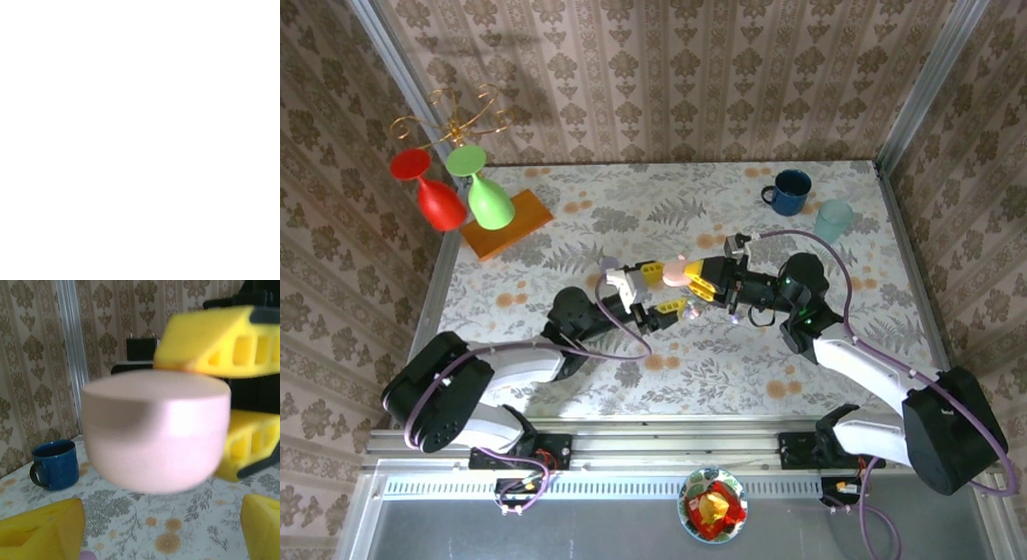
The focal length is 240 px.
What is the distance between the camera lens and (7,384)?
0.630 metres

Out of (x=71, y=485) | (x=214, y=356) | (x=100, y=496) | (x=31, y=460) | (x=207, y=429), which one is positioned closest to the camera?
(x=207, y=429)

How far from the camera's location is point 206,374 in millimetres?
80

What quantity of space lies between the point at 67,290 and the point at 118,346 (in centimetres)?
22.7

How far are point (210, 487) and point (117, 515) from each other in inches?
7.72

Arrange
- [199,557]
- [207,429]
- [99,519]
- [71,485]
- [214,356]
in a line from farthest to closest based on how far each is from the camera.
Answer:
[71,485], [99,519], [199,557], [214,356], [207,429]

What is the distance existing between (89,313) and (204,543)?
0.702m

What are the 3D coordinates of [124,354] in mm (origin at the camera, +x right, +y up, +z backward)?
(-46, 203, -753)

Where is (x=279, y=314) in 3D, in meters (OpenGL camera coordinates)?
(0.055, 0.041, -0.091)

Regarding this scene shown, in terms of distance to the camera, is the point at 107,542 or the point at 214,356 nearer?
the point at 214,356

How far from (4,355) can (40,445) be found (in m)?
0.250

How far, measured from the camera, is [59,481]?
52.7 centimetres

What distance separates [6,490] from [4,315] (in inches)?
16.35

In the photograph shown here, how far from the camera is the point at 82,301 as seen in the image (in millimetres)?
759

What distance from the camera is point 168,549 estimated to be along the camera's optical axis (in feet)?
1.180

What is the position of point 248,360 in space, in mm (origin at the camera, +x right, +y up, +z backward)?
(41, 22, -88)

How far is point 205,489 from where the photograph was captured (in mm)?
488

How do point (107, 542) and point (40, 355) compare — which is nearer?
point (107, 542)

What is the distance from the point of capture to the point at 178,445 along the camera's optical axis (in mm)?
51

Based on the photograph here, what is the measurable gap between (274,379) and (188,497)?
0.384 meters

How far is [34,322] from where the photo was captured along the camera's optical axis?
0.687 m

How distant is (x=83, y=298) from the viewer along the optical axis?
2.471 ft

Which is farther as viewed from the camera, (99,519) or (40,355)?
(40,355)
